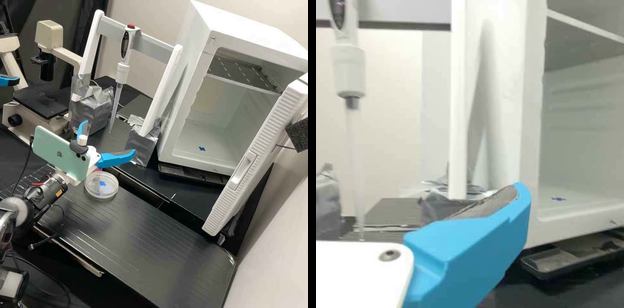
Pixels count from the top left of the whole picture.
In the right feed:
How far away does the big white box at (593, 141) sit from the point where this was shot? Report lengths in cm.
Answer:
59.8 cm
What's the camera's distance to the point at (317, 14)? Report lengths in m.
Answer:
0.351 m
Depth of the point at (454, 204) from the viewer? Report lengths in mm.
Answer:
326 mm
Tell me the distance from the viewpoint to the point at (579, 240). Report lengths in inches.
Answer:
17.9 in
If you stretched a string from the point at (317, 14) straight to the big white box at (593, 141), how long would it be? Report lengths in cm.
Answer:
53.5 cm
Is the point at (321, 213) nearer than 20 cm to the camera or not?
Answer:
no
